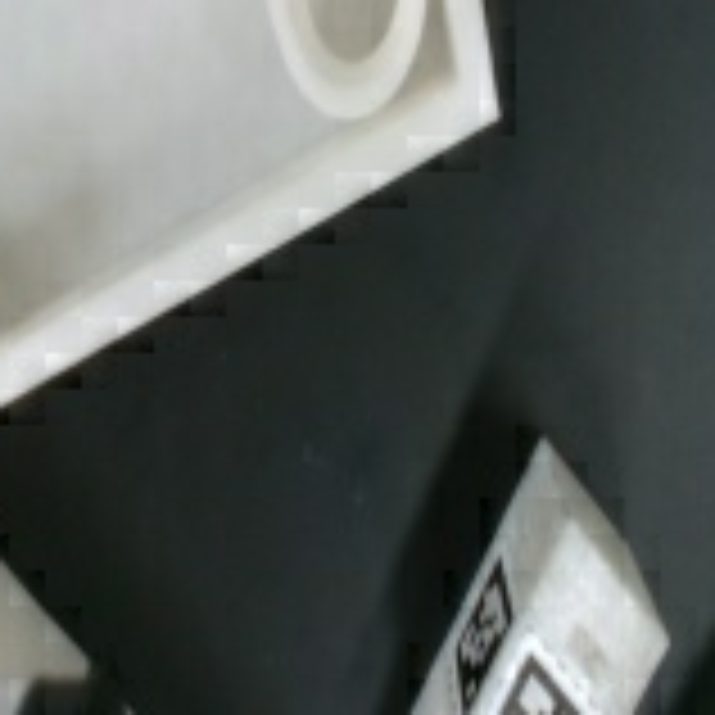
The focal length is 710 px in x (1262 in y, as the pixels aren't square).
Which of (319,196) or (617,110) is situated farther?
(617,110)

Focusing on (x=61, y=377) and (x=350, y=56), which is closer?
(x=350, y=56)

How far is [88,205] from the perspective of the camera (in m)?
0.182

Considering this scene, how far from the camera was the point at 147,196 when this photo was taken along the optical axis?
0.182 m

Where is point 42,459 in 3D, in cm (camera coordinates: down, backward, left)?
(1.5, -19.6, 8.4)

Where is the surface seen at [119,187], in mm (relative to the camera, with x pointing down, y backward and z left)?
(-24, -181, 60)

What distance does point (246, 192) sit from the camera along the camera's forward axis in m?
0.175

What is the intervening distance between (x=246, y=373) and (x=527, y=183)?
7.8 cm

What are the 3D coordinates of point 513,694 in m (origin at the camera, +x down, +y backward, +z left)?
(0.046, -0.173, -0.038)

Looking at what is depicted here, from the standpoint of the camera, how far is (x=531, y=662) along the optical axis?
6.75 inches

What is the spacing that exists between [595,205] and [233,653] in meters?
0.121

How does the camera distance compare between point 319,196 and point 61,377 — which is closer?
point 319,196

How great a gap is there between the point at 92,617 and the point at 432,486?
0.319 ft

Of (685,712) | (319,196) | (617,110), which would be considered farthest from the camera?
(685,712)

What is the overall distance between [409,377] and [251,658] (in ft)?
0.213

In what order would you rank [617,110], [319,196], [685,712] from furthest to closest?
[685,712]
[617,110]
[319,196]

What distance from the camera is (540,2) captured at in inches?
6.80

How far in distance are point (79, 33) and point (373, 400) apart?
0.089 meters

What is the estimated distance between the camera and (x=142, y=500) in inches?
7.78

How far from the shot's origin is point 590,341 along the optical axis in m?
0.187

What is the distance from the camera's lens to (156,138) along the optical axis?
0.179 metres

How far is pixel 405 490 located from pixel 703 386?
81 mm

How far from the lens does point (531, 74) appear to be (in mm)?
176
